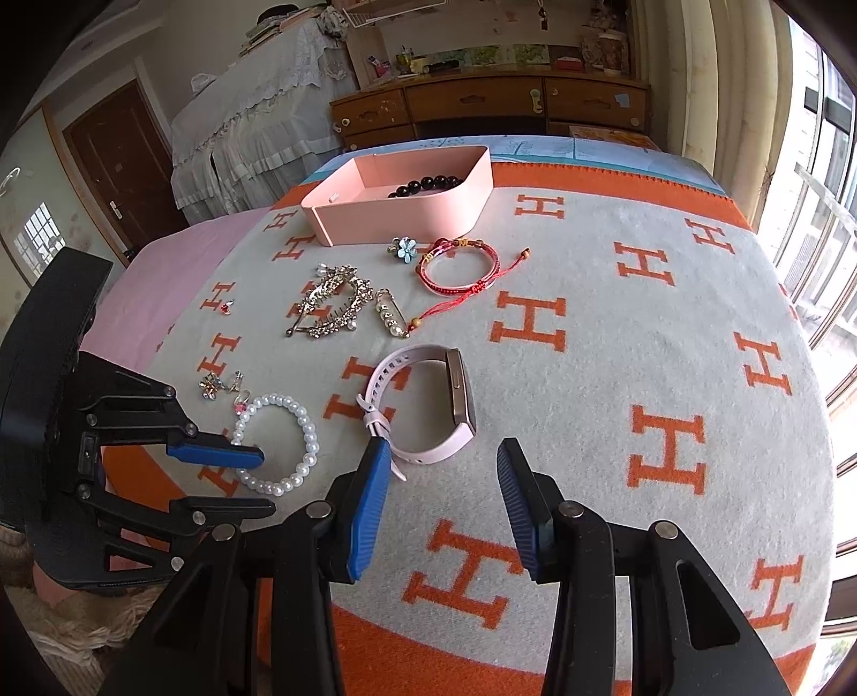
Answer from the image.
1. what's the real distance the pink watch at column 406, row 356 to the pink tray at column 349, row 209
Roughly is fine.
I get 17 cm.
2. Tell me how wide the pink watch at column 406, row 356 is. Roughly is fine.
6 cm or so.
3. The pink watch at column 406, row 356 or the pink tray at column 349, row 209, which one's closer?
The pink watch is nearer.
